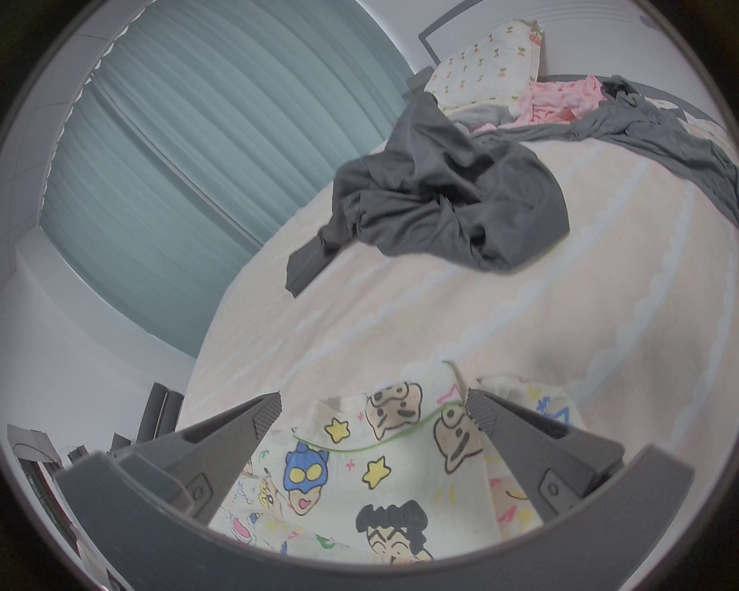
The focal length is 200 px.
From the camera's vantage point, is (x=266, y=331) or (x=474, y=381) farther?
(x=266, y=331)

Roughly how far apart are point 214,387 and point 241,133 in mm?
1432

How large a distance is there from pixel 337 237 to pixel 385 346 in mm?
206

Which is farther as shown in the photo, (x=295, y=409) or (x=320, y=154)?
(x=320, y=154)

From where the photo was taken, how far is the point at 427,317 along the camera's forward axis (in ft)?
0.580

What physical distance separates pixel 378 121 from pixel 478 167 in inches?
57.17

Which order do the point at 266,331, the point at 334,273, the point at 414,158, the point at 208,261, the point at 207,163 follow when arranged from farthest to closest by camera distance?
1. the point at 208,261
2. the point at 207,163
3. the point at 266,331
4. the point at 334,273
5. the point at 414,158

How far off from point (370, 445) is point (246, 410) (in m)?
0.106

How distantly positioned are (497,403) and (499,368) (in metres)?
0.060

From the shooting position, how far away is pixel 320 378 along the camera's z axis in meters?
0.211

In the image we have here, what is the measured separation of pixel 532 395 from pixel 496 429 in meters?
0.053

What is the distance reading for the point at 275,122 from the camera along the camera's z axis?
0.939 m

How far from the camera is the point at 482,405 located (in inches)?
3.07

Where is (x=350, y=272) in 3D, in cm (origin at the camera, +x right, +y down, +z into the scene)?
(-2.9, -3.5, 29.7)

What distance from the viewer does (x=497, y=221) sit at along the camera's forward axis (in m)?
0.142

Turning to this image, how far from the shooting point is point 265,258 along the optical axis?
838mm

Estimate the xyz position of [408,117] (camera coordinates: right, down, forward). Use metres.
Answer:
(0.050, -0.224, 0.195)

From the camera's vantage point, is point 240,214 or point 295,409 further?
point 240,214

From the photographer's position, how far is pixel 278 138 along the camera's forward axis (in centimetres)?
100.6

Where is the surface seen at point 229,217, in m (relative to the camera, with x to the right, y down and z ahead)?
(-1.004, -0.567, 1.189)

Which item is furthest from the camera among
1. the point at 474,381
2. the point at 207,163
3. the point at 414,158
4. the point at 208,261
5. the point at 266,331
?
the point at 208,261

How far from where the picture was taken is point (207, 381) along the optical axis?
0.474 metres

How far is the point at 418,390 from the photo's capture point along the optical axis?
138 mm
